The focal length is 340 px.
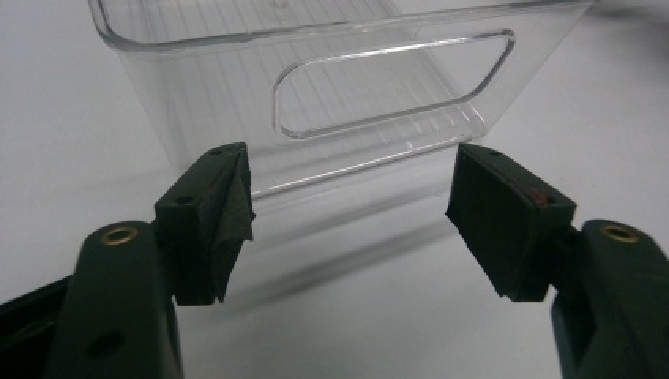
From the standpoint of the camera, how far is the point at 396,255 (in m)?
0.145

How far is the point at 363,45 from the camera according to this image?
0.304 ft

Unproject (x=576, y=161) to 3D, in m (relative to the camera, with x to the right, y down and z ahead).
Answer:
(0.133, -0.016, 0.187)

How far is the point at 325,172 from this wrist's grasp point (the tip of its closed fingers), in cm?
5.1

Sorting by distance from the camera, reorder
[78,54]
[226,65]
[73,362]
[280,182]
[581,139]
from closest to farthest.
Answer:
[73,362]
[226,65]
[280,182]
[78,54]
[581,139]

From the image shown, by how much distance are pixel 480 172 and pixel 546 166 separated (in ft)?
0.384

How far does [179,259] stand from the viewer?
0.076 m

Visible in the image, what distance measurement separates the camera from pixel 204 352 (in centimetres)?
11.8

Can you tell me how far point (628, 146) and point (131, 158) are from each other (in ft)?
0.875

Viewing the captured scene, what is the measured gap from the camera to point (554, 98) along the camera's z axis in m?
0.211

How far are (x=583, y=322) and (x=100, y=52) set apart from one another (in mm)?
223

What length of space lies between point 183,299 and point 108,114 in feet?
0.394

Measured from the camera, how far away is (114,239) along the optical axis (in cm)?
7.1

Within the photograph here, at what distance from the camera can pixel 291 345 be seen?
12.3 cm

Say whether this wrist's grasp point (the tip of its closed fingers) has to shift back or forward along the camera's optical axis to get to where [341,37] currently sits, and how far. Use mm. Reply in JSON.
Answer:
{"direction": "back", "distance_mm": 21}

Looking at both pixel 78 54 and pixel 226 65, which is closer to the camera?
pixel 226 65

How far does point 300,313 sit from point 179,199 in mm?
74

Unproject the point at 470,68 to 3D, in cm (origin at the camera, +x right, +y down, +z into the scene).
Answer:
(8.5, -7.6, 21.3)

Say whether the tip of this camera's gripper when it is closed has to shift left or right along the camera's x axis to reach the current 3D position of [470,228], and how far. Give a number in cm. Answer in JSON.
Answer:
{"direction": "right", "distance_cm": 3.4}

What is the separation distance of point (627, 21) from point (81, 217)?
39.1 cm

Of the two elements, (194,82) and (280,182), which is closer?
(194,82)

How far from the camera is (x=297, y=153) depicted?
160 mm

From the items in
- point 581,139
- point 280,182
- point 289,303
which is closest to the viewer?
point 289,303

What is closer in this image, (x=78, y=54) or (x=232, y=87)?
(x=232, y=87)

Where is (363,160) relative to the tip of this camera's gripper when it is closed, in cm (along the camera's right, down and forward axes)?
(0.9, -1.0, 5.7)

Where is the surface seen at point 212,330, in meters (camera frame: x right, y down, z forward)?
(-0.044, 0.050, 0.122)

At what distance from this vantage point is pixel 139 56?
0.230ft
